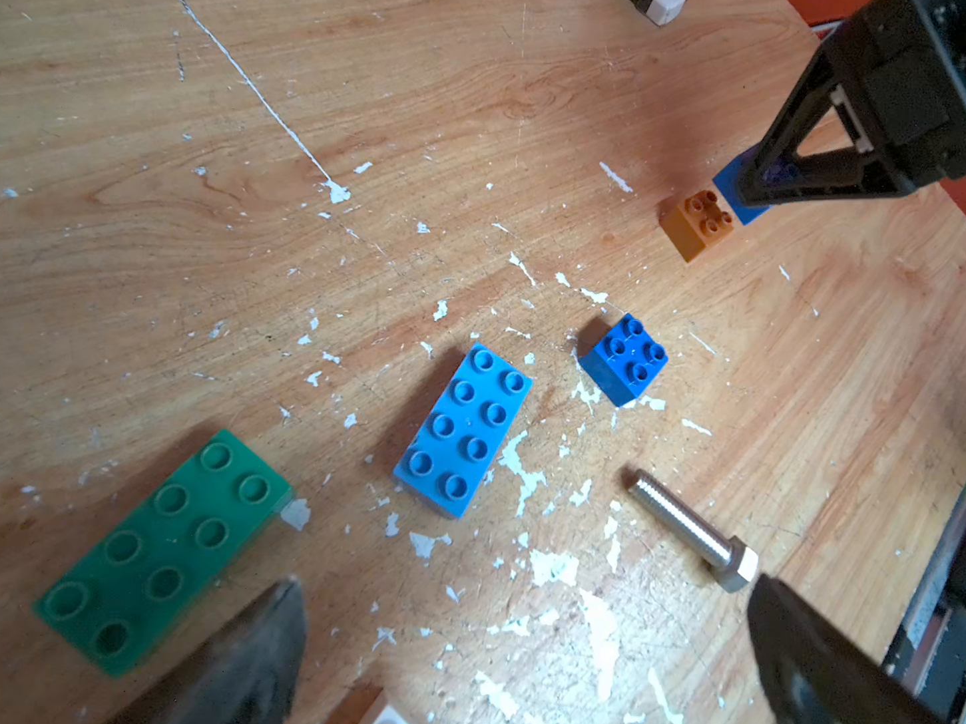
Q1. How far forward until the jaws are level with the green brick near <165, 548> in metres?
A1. 0.037

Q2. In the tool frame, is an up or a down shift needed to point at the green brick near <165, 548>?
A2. down

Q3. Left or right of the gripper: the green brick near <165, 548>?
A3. left

